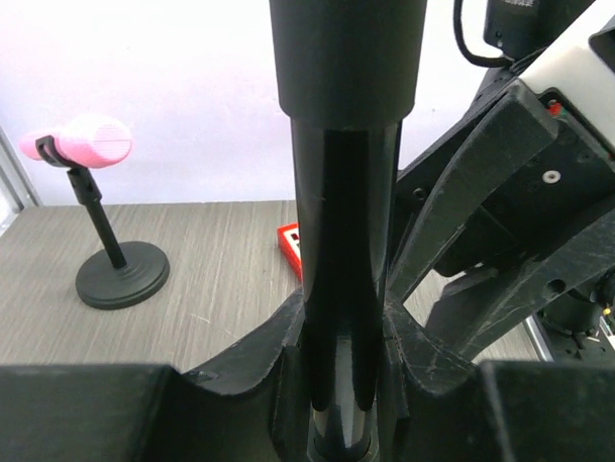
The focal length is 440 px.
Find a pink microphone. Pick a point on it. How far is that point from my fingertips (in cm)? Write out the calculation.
Where the fingertips would meet: at (341, 296), depth ≈ 14.9 cm
Pink microphone: at (83, 142), depth ≈ 36.2 cm
Forward = object depth - fingertip depth = 36.2 - 14.9 = 21.3 cm
Right of the fingertips ≈ -22.0 cm
Down from the fingertips ≈ -10.3 cm
Distance = √(forward² + right² + down²) = √(21.3² + (-22.0)² + (-10.3)²) = 32.3 cm
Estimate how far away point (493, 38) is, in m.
0.222
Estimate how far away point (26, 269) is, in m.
0.576
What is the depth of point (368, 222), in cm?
8.8
